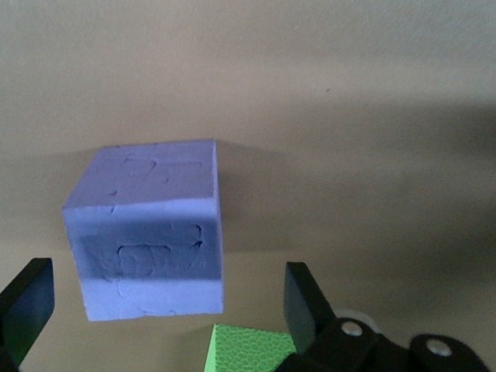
### Compared to the green block seen at x=237, y=349, does the purple block seen at x=142, y=209 lie to the left or the right in this wrist-camera image?
[A] right
[B] left
B

### If the robot picked up the purple block seen at x=142, y=209 and carried it over to the green block seen at x=237, y=349, would it move up or down in the image?
[A] up
[B] down
B

### Is the purple block seen at x=142, y=209 at a larger or smaller distance from the camera than the green block seen at x=237, y=349? Pick farther or closer.
[A] farther
[B] closer
B

